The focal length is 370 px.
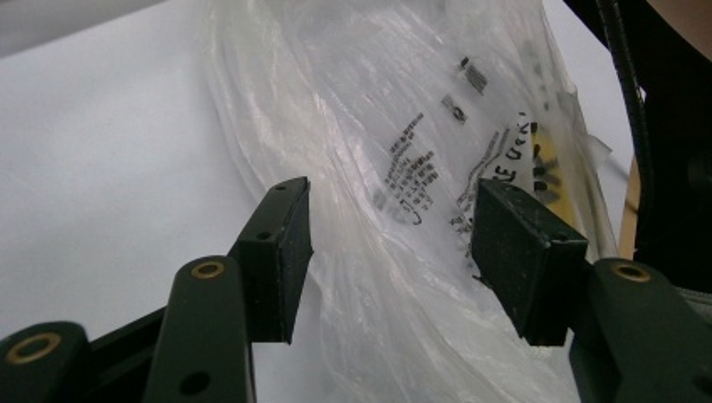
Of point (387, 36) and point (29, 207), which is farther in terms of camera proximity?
point (387, 36)

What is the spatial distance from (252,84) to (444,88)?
134mm

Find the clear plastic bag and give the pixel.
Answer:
(395, 135)

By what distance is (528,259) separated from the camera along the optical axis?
77mm

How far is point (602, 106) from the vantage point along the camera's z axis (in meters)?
0.371

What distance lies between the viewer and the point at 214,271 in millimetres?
69

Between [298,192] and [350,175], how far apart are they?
0.301 ft

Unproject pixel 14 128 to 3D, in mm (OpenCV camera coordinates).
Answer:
(-120, -26, 128)

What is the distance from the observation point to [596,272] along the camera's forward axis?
0.224 feet

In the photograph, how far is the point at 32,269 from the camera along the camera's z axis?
0.116 m

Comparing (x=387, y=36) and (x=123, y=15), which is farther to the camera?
(x=387, y=36)

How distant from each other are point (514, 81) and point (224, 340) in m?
0.283

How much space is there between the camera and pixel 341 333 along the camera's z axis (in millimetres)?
153

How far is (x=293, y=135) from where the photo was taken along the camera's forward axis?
0.177 meters

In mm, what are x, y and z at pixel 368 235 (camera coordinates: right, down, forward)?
(6, 16, 172)

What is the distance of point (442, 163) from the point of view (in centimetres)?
22.2

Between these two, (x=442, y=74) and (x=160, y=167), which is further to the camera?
(x=442, y=74)

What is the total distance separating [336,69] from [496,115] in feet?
0.419
